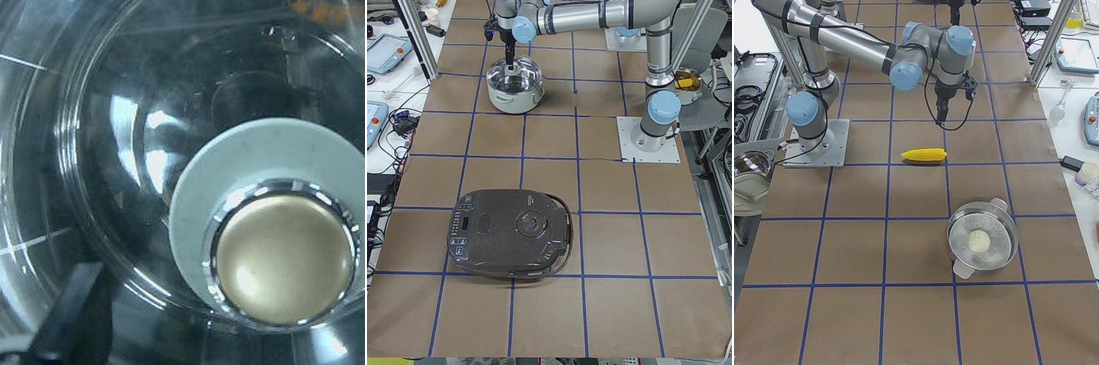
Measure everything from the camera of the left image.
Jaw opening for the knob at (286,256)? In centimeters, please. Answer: 4
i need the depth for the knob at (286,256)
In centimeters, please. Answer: 16
